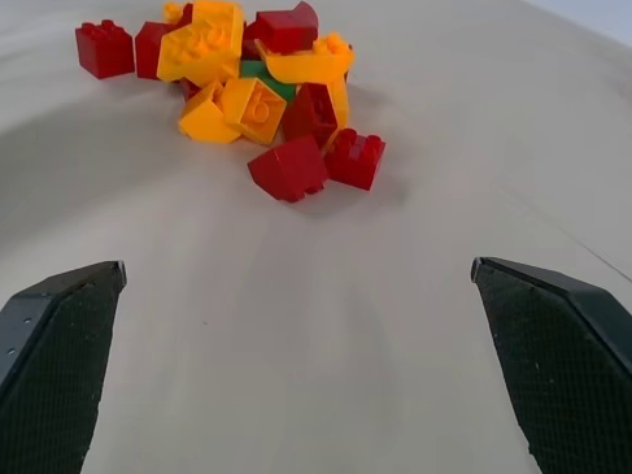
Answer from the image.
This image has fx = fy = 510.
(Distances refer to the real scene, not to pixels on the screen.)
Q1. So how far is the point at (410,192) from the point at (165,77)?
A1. The actual distance between the point at (410,192) and the point at (165,77) is close to 17.5 centimetres.

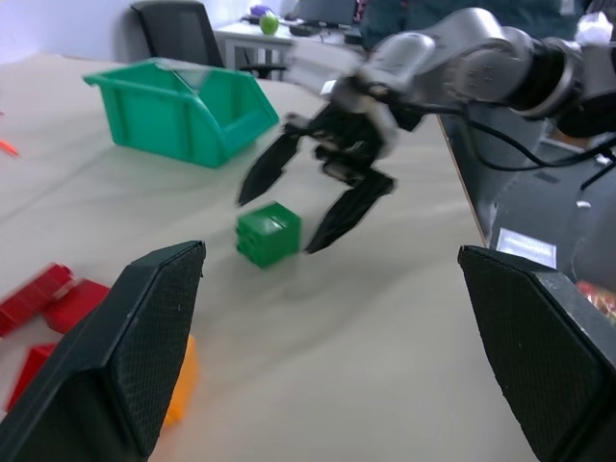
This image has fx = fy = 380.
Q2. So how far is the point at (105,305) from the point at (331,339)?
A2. The actual distance between the point at (105,305) and the point at (331,339) is close to 18.2 centimetres.

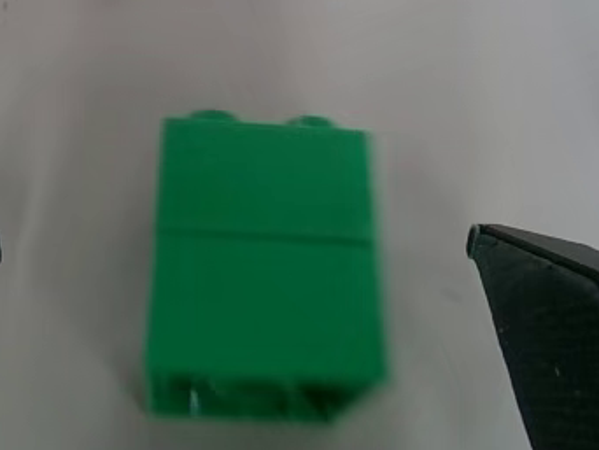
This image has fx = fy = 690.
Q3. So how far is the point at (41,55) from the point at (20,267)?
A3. The actual distance between the point at (41,55) and the point at (20,267) is close to 5.2 centimetres.

